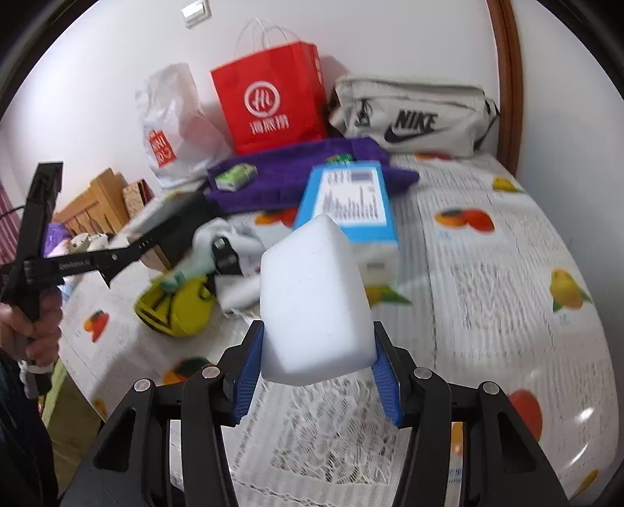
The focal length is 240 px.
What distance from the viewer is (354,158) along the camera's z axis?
41.0 cm

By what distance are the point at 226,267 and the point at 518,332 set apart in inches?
11.21

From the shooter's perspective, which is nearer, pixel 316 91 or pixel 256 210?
pixel 256 210

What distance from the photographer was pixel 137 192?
0.760 meters

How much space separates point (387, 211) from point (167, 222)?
0.897 ft

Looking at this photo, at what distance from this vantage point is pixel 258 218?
0.341 m

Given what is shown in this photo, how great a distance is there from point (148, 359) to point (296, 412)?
0.169 m

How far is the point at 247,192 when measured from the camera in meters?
0.334

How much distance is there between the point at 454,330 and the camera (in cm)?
16.6

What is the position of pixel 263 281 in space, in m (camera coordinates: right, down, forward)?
(-0.030, 0.009, 0.132)

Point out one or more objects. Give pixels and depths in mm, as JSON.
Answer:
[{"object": "white sponge block", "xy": [314, 300], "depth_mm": 105}, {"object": "yellow pouch", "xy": [175, 307], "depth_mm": 199}]

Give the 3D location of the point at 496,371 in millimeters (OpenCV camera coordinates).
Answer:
(136, 81, 132)

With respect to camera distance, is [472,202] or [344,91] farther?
[344,91]

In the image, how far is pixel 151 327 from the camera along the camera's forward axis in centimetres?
21.3

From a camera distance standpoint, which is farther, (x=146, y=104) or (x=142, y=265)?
(x=146, y=104)

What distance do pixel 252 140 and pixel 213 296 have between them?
0.439m

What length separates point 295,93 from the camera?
41.1 centimetres

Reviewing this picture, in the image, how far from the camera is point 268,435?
5.30 inches
